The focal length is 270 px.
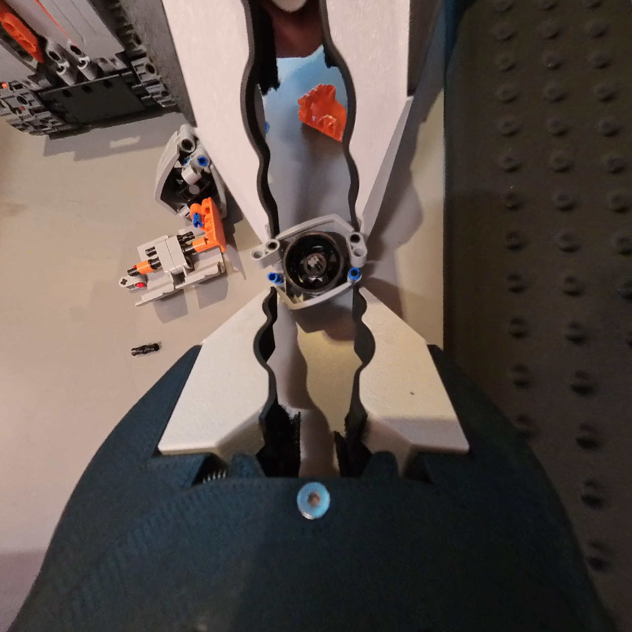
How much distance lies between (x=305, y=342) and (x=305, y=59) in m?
0.22

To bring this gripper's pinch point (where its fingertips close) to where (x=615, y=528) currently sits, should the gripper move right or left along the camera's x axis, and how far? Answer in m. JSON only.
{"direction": "right", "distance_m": 0.116}

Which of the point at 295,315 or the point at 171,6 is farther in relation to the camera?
the point at 295,315

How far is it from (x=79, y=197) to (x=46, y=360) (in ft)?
0.41

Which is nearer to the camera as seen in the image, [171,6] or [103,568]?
[103,568]

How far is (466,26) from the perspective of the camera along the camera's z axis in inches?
6.54

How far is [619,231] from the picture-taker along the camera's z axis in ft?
0.41

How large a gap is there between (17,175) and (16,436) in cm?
20.9

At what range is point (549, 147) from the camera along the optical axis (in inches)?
5.43

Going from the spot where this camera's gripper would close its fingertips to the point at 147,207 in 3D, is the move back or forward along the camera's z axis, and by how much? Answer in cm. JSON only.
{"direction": "forward", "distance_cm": 4.4}

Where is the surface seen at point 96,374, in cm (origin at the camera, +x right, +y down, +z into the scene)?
(-14.4, 3.8, 17.4)

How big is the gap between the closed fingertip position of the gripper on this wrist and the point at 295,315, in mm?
22

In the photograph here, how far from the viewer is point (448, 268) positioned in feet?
0.48

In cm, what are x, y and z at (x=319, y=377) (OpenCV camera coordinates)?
(0.2, 3.5, 15.2)

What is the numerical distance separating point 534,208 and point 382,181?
0.08 meters

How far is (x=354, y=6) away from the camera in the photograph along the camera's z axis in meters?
0.08

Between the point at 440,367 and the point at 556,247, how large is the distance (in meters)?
0.10

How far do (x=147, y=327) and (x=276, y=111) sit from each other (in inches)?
7.08

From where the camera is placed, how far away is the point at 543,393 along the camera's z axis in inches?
4.58

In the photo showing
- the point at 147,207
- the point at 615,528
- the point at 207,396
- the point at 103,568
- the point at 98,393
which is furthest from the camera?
the point at 147,207

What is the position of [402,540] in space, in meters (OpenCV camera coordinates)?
(0.014, 0.037, 0.044)

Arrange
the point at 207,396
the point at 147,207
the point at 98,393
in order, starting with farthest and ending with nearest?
the point at 147,207 → the point at 98,393 → the point at 207,396

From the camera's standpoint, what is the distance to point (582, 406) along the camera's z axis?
11.3 centimetres

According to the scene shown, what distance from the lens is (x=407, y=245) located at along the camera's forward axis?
16.0 centimetres

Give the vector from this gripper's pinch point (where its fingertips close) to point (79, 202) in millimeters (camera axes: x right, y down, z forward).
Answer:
(-184, -73, 54)

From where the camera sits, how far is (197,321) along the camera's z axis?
0.561 feet
